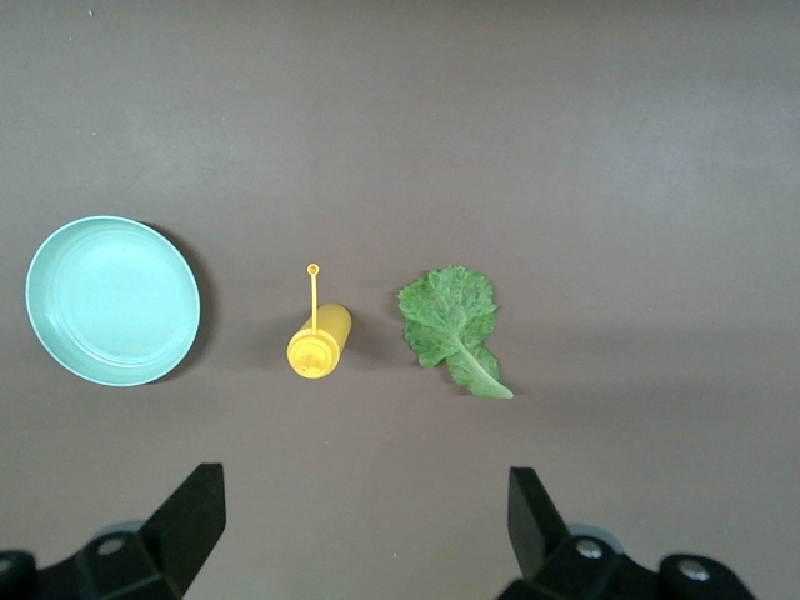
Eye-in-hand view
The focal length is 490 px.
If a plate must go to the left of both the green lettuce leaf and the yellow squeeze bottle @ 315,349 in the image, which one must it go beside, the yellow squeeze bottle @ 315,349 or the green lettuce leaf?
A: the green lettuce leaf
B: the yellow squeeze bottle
B
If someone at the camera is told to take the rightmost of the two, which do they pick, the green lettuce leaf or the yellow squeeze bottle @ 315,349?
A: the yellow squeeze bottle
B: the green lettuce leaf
B
